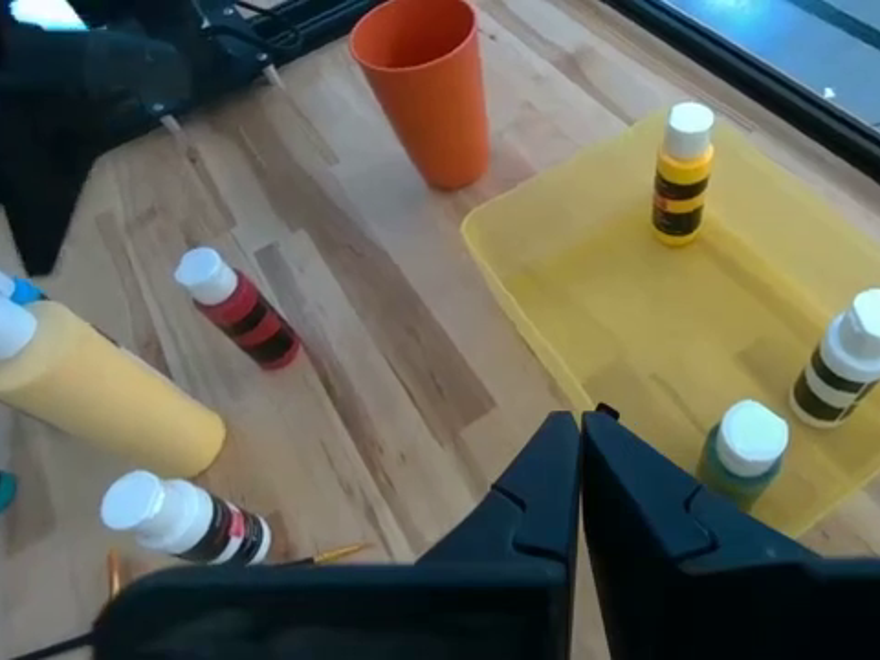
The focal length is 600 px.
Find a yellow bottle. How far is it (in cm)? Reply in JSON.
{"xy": [46, 365], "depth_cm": 26.7}
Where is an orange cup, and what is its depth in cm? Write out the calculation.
Pixel: (413, 37)
Edge pixels: (378, 99), (482, 88)
Size in pixels = sqrt((482 - 378)^2 + (99 - 88)^2) = 105 px
Real size: about 7.0 cm
Distance = focal length * real size / size in pixels = 600 * 7.0 / 105 = 40.0 cm
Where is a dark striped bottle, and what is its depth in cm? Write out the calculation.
Pixel: (857, 354)
Edge pixels: (826, 336), (878, 382)
Size in pixels = sqrt((878 - 826)^2 + (382 - 336)^2) = 69 px
Real size: about 3.2 cm
Distance = focal length * real size / size in pixels = 600 * 3.2 / 69 = 27.8 cm
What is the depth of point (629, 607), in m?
0.072
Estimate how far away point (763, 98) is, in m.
0.482
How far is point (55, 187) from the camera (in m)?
0.252
